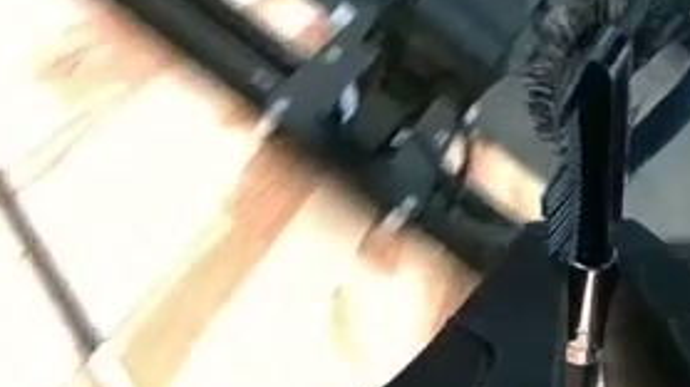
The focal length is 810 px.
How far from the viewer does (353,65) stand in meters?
0.609

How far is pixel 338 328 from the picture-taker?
473mm

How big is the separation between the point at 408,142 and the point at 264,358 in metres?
0.207

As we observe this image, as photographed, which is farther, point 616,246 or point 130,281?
point 130,281

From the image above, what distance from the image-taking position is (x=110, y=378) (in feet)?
1.249

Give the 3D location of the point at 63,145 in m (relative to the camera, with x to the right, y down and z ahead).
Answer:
(-0.143, -0.027, 0.457)

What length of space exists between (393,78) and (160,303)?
21.0 cm

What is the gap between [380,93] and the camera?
54.3 cm

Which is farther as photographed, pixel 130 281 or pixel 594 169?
pixel 130 281

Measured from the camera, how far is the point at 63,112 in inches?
18.67

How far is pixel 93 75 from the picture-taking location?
0.509m

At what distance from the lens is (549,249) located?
9.2 cm

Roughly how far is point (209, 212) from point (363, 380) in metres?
0.128

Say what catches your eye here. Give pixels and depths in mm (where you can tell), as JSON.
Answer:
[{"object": "dark paintbrush", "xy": [579, 152], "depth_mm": 88}, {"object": "shiny ferrule", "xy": [582, 318]}]

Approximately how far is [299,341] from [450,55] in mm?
193

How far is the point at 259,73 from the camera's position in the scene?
0.574 meters

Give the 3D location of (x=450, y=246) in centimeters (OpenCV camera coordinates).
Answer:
(7.7, 3.8, 57.8)

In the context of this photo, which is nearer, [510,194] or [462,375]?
[462,375]
